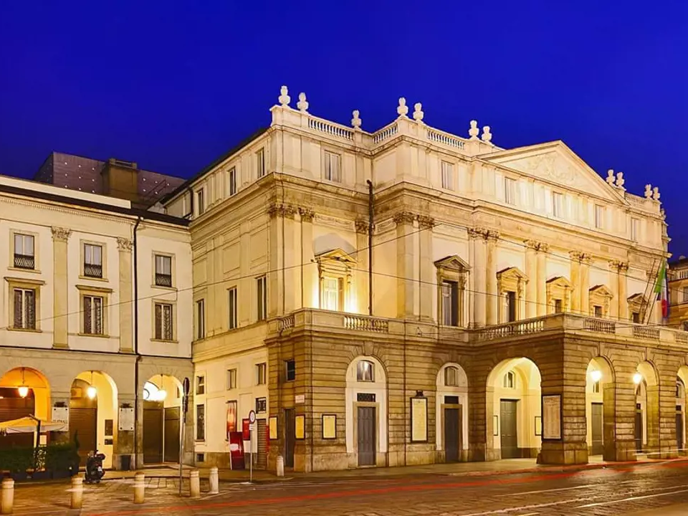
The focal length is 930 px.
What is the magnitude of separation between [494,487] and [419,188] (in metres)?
19.6

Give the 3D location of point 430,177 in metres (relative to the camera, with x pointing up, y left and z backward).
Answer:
(4.02, -4.30, -46.49)

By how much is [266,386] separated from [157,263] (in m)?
10.5

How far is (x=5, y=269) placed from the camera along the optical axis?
43.8 metres

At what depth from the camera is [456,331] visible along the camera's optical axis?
4672 cm

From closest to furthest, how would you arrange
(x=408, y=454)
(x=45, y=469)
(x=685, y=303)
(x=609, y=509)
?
1. (x=609, y=509)
2. (x=45, y=469)
3. (x=408, y=454)
4. (x=685, y=303)

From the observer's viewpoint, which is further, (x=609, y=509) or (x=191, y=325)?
(x=191, y=325)

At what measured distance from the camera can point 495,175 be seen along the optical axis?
4972 centimetres

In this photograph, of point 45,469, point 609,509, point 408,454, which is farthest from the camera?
point 408,454

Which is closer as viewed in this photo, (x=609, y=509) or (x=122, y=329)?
(x=609, y=509)

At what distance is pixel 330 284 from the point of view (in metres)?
45.3

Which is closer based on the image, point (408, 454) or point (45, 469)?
point (45, 469)

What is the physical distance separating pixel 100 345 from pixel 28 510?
23291 mm

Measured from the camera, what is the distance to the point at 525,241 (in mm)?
50779

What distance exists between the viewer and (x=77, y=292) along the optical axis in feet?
151

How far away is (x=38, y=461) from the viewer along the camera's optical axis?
113 feet

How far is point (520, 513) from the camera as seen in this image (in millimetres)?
20349

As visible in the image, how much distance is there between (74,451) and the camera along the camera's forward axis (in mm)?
35752

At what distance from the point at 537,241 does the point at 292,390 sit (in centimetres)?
1766

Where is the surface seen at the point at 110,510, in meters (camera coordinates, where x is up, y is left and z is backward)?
(-6.35, 5.86, -23.17)

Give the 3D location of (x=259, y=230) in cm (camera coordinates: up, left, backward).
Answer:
(134, 412, -4504)

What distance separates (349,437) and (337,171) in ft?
43.0

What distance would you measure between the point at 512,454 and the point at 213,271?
18.1m
